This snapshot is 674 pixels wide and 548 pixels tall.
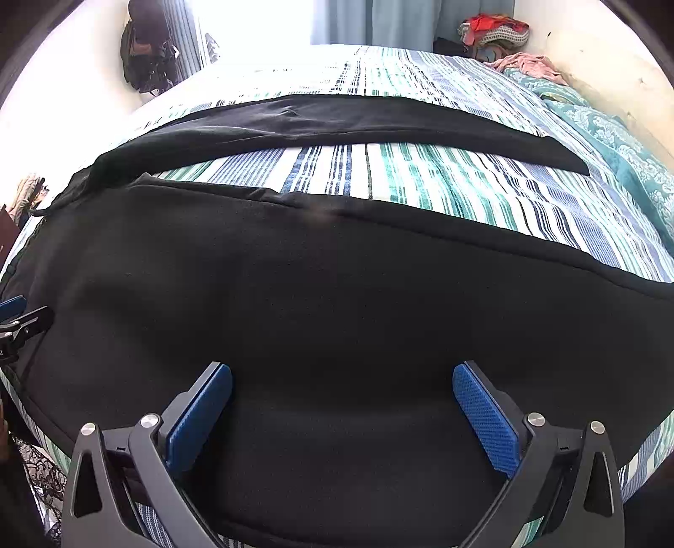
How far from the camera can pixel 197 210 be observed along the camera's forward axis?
14.0 cm

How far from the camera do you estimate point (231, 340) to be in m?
0.10

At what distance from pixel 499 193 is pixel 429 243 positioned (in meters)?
0.11

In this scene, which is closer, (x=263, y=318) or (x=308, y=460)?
(x=308, y=460)

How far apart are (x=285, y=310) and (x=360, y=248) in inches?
1.82

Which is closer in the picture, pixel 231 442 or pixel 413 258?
pixel 231 442

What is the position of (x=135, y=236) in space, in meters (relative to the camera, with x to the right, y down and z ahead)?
(-0.135, -0.036, 0.129)

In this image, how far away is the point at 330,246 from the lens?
12.4 cm

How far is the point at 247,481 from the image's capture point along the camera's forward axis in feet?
0.24

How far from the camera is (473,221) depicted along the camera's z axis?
0.463 feet

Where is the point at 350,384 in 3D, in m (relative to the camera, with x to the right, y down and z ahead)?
(0.004, 0.036, 0.095)

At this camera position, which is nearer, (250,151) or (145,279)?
(145,279)

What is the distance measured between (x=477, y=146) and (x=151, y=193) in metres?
0.33

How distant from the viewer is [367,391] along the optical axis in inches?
3.71

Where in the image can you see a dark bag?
(144,59)

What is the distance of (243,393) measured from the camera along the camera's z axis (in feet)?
0.31

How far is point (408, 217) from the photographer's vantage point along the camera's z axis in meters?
0.14

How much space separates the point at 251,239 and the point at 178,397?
0.278 ft

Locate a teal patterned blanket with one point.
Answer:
(623, 139)
